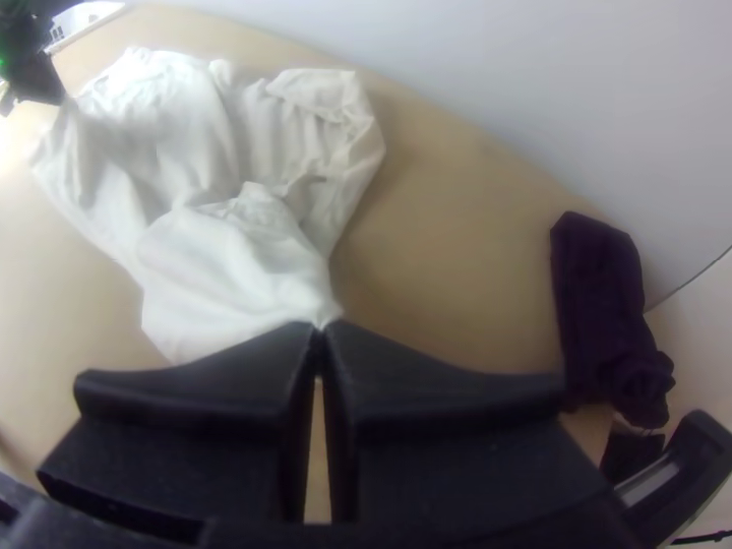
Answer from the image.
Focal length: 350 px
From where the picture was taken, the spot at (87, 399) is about 3.4 centimeters away.
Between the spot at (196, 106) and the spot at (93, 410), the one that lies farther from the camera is the spot at (196, 106).
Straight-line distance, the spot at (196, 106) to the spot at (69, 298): 31.0 centimeters.
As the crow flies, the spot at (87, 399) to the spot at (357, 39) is 71.8 centimeters.
